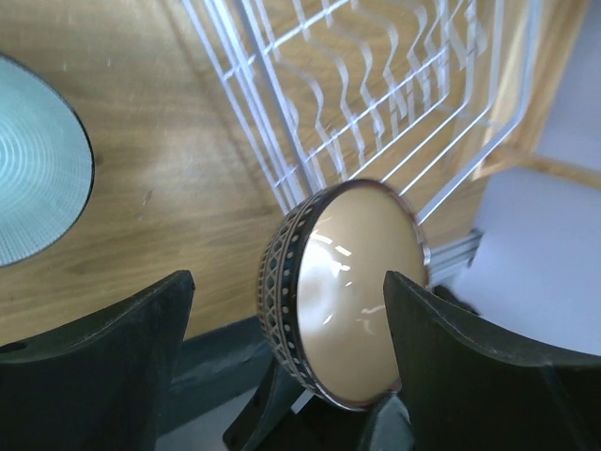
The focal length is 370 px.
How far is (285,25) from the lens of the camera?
310 millimetres

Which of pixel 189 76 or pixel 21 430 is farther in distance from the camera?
pixel 189 76

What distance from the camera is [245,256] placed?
0.39 m

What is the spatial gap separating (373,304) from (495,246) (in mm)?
693

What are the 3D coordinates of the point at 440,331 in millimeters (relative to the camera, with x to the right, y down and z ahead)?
(33, 24, 86)

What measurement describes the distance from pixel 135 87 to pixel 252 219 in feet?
0.53

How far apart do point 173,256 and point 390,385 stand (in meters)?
0.22

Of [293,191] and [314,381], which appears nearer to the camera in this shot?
[314,381]

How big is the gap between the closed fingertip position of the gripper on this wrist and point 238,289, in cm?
26.7

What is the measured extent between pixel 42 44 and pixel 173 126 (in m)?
0.09

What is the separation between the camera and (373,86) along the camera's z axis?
409 mm

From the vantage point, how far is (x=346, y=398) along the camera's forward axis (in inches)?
6.81

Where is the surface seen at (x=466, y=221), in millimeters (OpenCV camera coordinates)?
(333, -18, 748)

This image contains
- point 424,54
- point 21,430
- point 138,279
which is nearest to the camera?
point 21,430

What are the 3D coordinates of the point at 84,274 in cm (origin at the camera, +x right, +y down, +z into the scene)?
(-17.1, 3.5, 28.6)

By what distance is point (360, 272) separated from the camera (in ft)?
0.67

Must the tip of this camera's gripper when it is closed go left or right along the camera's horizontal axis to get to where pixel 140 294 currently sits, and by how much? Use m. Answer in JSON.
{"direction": "left", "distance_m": 0.044}

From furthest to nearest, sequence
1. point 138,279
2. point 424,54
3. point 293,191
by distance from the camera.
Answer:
point 424,54 → point 293,191 → point 138,279

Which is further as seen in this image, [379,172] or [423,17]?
[379,172]

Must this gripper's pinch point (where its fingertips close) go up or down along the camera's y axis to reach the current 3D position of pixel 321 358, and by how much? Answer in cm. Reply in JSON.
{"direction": "down", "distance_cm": 4.5}

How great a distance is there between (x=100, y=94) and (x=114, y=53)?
2.8 cm

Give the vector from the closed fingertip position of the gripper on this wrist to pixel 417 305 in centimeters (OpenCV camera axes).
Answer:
(3.9, 0.3, -4.5)

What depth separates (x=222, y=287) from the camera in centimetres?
38.7

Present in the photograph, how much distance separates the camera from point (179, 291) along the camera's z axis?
5.26 inches

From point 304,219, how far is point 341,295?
6.4 centimetres

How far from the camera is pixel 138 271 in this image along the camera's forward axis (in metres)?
0.32

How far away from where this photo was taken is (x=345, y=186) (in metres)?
0.17
